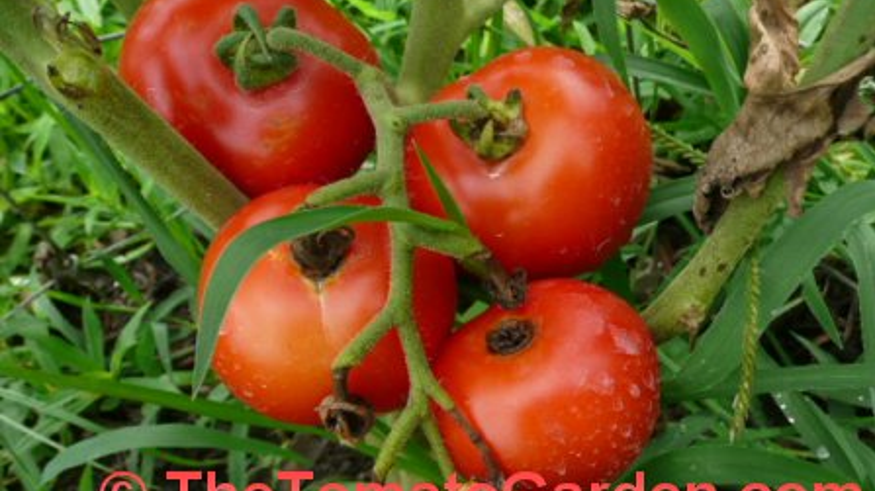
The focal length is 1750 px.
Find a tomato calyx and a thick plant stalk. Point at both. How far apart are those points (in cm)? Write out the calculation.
Tomato calyx: pixel (257, 49), depth ≈ 49.1 cm
Thick plant stalk: pixel (713, 265), depth ≈ 50.8 cm
Gap in the image plane ≈ 14.3 cm
Depth gap = 50.8 − 49.1 = 1.7 cm
Total distance = √(gap in the image plane² + depth gap²) = √(14.3² + 1.7²) = 14.4 cm
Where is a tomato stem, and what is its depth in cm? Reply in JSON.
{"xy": [400, 237], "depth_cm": 46.0}
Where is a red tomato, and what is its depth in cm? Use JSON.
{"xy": [320, 317], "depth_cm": 47.5}
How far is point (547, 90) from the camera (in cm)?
48.8
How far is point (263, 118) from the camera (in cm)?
50.5
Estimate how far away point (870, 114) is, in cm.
46.0
